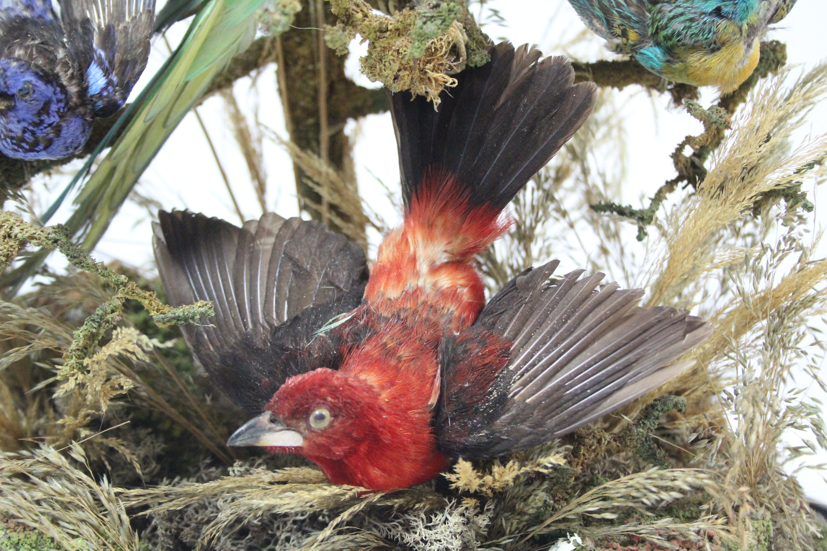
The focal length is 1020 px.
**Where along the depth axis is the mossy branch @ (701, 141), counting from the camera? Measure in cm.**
28.9

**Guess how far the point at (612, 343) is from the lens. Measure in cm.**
26.3

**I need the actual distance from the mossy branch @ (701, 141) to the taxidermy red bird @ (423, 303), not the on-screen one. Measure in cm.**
9.1

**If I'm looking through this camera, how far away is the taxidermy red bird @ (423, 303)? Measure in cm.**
29.0

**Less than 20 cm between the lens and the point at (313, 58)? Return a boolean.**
False

